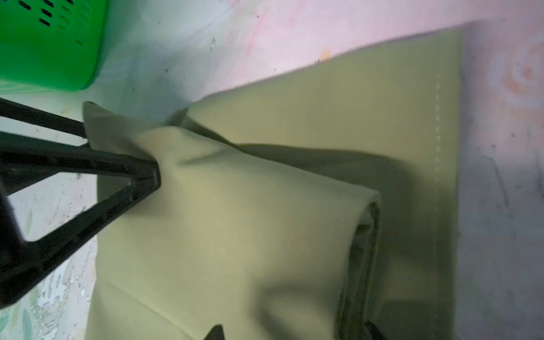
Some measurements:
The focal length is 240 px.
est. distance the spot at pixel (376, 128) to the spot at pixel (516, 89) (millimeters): 49
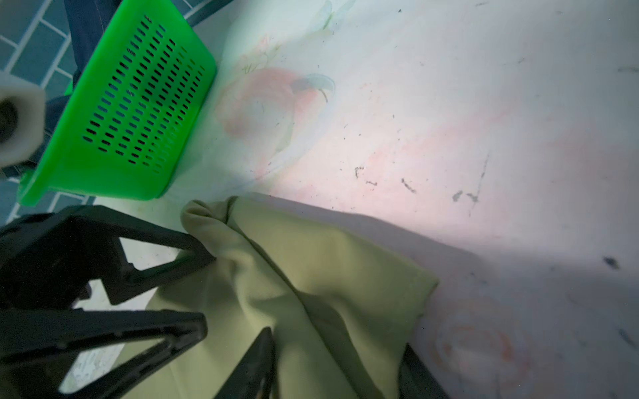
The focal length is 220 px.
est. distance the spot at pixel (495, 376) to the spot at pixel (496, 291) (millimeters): 27
